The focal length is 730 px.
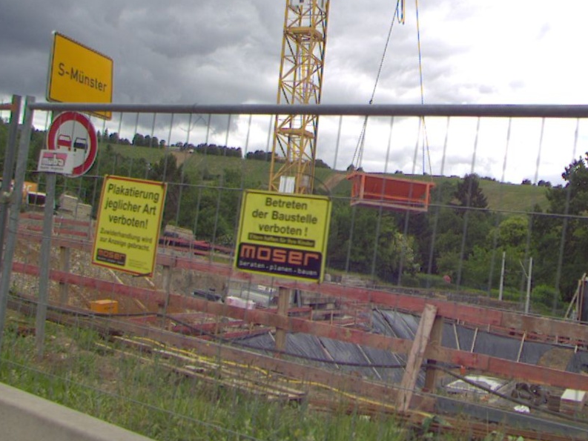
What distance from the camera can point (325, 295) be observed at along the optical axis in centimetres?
262

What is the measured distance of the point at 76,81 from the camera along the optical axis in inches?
276

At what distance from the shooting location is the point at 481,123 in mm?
2344

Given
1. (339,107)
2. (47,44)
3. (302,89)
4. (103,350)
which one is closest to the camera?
(339,107)

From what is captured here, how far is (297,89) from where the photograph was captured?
3907cm

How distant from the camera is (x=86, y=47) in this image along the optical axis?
714 cm

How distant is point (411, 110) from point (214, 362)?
613 centimetres

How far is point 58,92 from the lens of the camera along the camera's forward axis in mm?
6816

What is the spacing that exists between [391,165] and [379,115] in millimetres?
170

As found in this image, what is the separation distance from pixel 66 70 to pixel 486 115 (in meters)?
5.43

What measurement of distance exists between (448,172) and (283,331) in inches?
272

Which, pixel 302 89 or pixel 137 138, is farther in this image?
pixel 302 89

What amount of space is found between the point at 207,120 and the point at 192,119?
8 cm

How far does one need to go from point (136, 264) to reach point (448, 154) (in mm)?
1508

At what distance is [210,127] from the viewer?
9.70 feet

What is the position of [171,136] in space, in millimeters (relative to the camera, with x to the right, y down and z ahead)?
(-497, -329, 3110)

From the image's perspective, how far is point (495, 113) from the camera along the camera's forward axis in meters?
2.23

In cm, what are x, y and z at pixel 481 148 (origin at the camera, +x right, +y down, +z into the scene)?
(58, -21, 224)

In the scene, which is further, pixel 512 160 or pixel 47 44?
pixel 47 44

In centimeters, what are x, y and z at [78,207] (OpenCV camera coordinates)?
(-1570, -88, 5608)

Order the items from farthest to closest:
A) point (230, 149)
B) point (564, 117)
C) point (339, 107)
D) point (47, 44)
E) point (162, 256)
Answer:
point (47, 44) → point (162, 256) → point (230, 149) → point (339, 107) → point (564, 117)

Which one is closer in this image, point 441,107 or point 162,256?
point 441,107

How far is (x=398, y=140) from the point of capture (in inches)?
97.3
